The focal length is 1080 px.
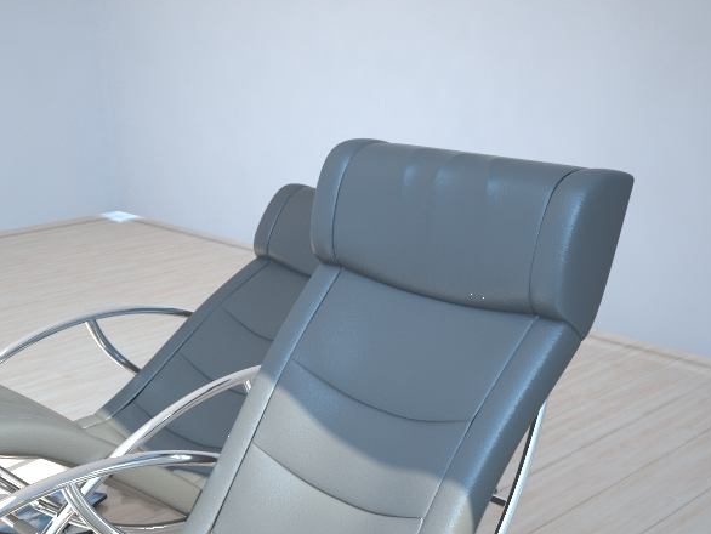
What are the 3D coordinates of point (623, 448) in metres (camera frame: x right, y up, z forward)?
(0.95, -0.64, 3.74)

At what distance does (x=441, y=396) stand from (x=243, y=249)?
4870 mm

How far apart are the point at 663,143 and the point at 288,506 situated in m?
2.87

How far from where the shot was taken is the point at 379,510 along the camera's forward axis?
2.07 meters

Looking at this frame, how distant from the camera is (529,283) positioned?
201cm

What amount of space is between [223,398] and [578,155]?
2.36 meters

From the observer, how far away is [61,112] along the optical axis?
7536 mm

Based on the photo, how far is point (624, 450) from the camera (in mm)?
3722

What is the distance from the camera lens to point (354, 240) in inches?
93.2

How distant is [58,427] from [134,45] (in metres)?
5.32

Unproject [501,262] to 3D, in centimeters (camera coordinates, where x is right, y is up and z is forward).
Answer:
(28, 1, 206)

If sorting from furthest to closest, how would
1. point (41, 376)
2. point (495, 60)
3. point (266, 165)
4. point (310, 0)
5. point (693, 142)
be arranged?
point (266, 165)
point (310, 0)
point (495, 60)
point (41, 376)
point (693, 142)

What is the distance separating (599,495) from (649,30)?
2055 mm

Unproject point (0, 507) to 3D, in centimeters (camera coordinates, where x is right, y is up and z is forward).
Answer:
(-67, -46, 208)

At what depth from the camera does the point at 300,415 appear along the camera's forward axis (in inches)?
89.7

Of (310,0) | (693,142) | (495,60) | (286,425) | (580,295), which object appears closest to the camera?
(580,295)

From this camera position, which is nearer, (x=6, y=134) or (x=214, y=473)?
(x=214, y=473)

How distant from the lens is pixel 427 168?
88.2 inches

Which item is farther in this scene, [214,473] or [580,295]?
[214,473]

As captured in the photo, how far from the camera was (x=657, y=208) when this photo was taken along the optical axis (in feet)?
15.0

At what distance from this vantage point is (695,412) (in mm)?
4034

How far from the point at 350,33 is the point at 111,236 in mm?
2454

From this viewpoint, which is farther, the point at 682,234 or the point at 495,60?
the point at 495,60
